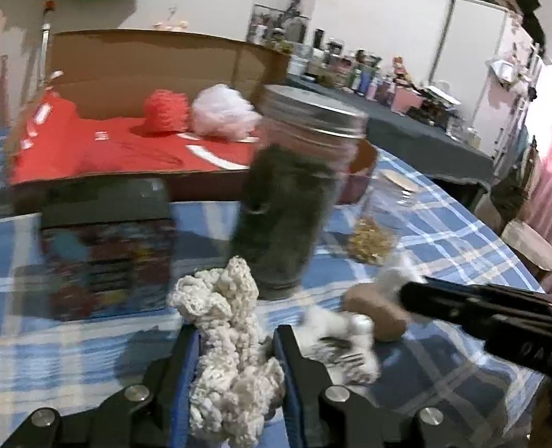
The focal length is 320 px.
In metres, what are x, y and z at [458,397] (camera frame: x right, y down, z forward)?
(0.133, 0.116, 0.172)

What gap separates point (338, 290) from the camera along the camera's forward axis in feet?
0.771

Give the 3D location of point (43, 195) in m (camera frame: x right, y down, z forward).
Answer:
(-0.168, -0.025, 0.187)

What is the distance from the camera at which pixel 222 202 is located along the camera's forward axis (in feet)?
0.888

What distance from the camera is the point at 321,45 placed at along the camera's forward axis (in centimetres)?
138.8

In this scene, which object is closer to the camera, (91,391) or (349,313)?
(91,391)

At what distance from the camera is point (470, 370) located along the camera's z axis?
0.196 m

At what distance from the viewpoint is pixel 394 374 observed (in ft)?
0.591

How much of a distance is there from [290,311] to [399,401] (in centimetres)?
9.4

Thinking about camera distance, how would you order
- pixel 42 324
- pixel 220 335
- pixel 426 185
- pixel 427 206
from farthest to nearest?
1. pixel 426 185
2. pixel 427 206
3. pixel 42 324
4. pixel 220 335

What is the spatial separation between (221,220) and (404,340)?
0.566 ft

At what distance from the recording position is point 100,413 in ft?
0.196

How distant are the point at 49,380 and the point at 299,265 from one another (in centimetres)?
16.1

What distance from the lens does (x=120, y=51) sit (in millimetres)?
363

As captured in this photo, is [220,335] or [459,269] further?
[459,269]

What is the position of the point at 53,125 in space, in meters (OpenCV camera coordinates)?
(-0.250, -0.121, 0.289)

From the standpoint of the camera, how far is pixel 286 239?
18.3 centimetres

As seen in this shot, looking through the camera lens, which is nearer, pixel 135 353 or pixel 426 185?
pixel 135 353

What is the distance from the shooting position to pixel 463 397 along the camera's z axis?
0.567 feet

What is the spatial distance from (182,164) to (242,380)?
27.6 cm

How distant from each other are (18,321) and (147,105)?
31.0 cm

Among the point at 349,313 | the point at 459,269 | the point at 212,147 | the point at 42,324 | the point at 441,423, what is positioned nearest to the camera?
the point at 441,423

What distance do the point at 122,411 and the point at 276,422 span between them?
0.318 feet
